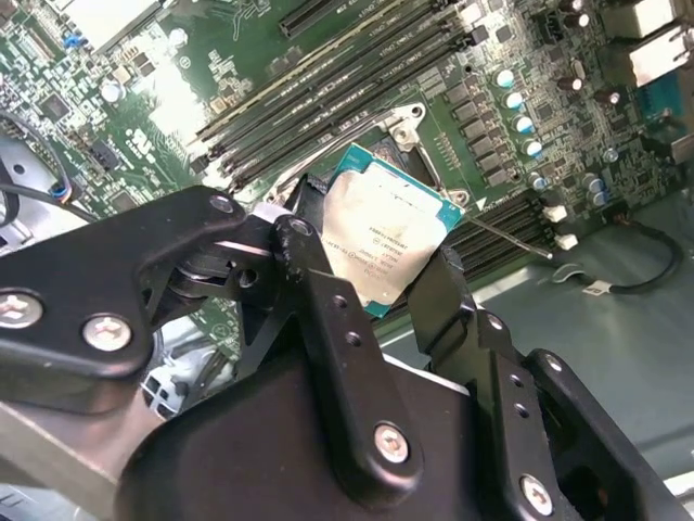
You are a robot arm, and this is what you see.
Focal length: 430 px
### Need depth of the point at 317,390 from the camera.
1. 7.4 centimeters
2. 12.4 centimeters
1.

### How far from the camera would you say the cpu @ 382,244 is?
1. 15.1 centimeters
2. 24.9 centimeters
1.

### Give me the depth of the point at 359,259.
1. 4.5 centimeters
2. 15.4 centimeters
3. 8.3 centimeters
4. 2.5 centimeters
2.

### The point at 85,316 closer than 10 centimeters to the lens?
1. Yes
2. No
1.

### I need the actual distance from the point at 359,259 to the cpu @ 382,244, not the on-screen one.
1.0 centimeters

### From the camera, how far is the point at 648,353?
1. 9.6 centimeters
2. 18.9 centimeters
2.

### Determine whether the point at 108,73 or the point at 400,253 is closer to the camera.
1. the point at 108,73
2. the point at 400,253
2.

